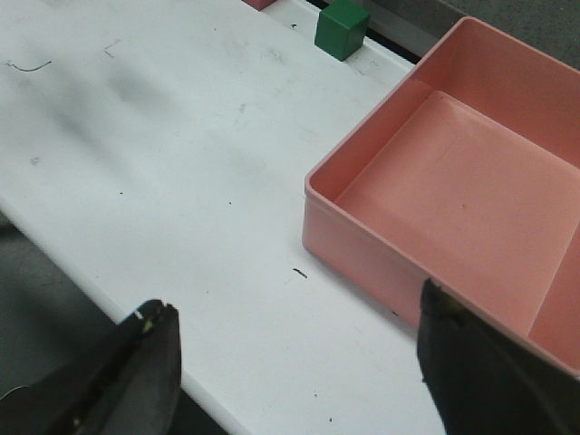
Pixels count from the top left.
Now determine: the spot at (x=286, y=381) or the spot at (x=189, y=79), which is farther from the camera? -> The spot at (x=189, y=79)
How far apart are the spot at (x=56, y=314) and the spot at (x=188, y=245) in real space, point to point, in centimetres? Roughly is fine. -> 80 cm
How far off is the spot at (x=381, y=183) from whoever took this picture, in centimetres? Roughly is fine. -> 49 cm
Looking at this photo, what's the depth of the spot at (x=188, y=245), in centimetres? Roughly is fine. -> 43 cm
depth from camera for the spot at (x=481, y=263)
Report lengths in centimetres. Roughly is fine. -> 45 cm
